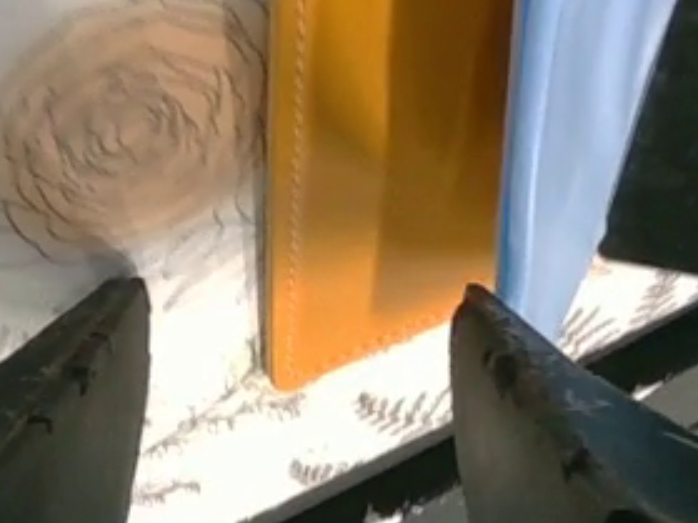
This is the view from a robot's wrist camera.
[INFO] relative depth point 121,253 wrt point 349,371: -55 mm
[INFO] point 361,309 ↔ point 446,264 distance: 17 mm
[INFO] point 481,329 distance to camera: 124 mm
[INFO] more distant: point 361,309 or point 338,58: point 361,309
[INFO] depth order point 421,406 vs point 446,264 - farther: point 421,406
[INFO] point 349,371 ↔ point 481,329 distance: 77 mm
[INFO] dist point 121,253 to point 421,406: 98 mm
